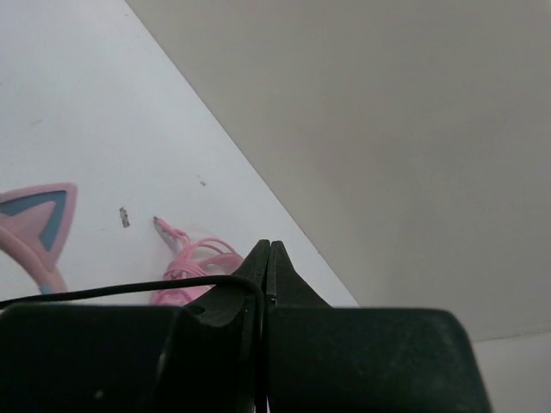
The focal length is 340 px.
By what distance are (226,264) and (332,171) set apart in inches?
10.74

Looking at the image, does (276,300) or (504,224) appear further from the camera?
(504,224)

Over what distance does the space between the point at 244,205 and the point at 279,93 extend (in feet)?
0.742

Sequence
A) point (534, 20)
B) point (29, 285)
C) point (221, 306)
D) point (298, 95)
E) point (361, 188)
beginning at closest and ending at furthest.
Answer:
point (221, 306), point (29, 285), point (534, 20), point (298, 95), point (361, 188)

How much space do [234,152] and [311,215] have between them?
214 millimetres

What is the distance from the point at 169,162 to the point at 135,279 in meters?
0.216

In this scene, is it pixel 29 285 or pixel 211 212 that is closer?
pixel 29 285

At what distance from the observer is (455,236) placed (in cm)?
61.9

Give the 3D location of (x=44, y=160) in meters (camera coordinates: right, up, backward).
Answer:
(-0.322, 0.059, -0.451)

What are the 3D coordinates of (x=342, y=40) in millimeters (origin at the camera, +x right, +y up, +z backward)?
(94, 261, -533)

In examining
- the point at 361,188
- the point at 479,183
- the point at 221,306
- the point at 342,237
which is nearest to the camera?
the point at 221,306

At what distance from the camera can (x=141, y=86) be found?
2.017 feet

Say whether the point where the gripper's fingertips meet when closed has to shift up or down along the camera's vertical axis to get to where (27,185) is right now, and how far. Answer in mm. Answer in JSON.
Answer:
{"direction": "up", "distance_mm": 43}

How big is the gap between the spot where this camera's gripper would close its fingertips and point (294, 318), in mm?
117

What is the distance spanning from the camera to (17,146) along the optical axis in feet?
1.427

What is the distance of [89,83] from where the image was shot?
21.41 inches

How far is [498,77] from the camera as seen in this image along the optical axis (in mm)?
466

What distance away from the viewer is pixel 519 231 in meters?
0.564

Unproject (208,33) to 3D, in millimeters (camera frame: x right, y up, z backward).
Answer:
(-139, 319, -630)

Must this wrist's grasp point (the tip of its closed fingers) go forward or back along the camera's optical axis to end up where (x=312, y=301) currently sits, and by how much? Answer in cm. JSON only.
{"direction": "back", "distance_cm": 6.7}

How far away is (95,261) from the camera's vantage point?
0.448 metres

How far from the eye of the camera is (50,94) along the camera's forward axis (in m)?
0.491

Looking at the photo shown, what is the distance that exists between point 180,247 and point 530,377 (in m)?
0.654

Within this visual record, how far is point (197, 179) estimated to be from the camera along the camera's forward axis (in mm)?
624

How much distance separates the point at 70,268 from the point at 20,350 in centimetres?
46.7

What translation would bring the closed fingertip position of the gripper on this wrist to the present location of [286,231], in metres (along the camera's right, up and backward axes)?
(0.013, -0.040, -0.591)
